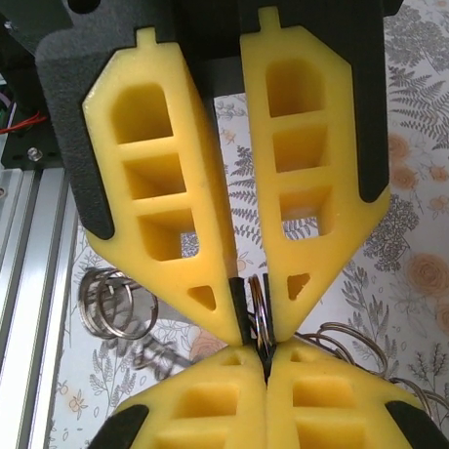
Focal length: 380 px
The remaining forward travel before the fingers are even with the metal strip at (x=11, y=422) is 11.3 centimeters.
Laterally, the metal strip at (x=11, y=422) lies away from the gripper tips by 17.8 centimeters to the left.
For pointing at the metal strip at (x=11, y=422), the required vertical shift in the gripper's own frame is down.
